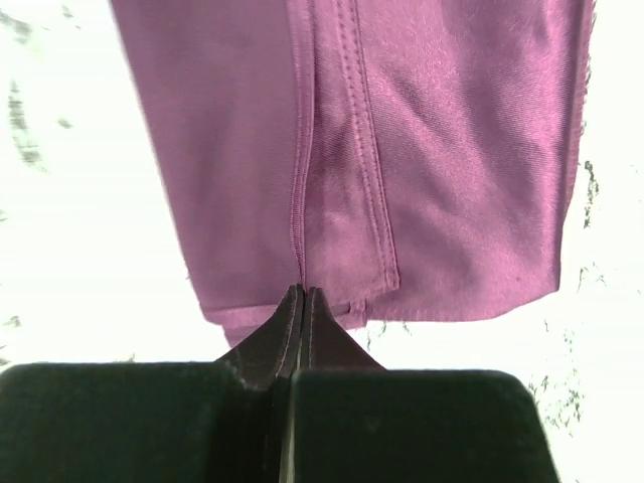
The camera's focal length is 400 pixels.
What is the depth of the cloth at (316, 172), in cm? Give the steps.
True span ≈ 17.2 cm
Endpoints: (161, 172), (575, 172)
Span in pixels = 575 − 161 = 414 px
Distance from the camera = focal length × true span / span in pixels = 400 × 17.2 / 414 = 16.6 cm
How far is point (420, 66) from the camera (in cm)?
14.5
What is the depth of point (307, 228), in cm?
16.7
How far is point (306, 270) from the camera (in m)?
0.172
